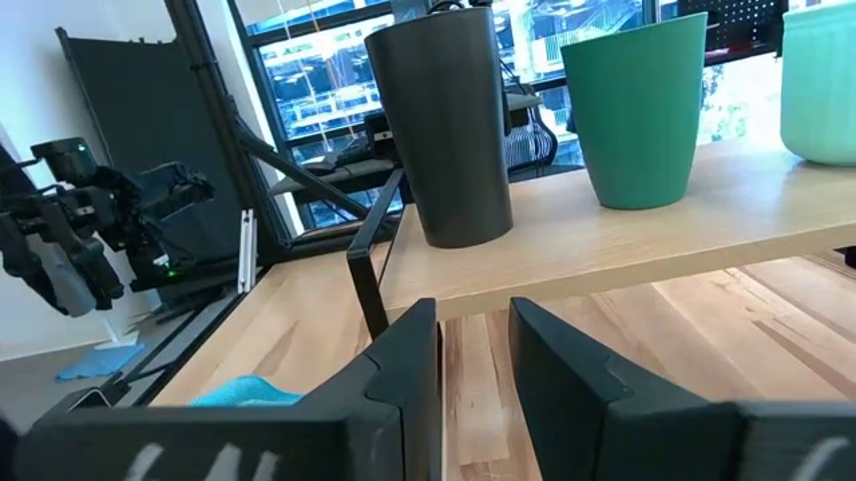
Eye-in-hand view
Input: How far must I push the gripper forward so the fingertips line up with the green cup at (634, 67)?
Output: 0.150 meters
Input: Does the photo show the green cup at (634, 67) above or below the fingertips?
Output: above
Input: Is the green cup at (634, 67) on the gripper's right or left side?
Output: right
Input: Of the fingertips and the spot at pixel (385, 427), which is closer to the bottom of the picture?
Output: the spot at pixel (385, 427)
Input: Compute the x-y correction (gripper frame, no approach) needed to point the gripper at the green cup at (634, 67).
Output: right by 0.093 meters, up by 0.062 meters
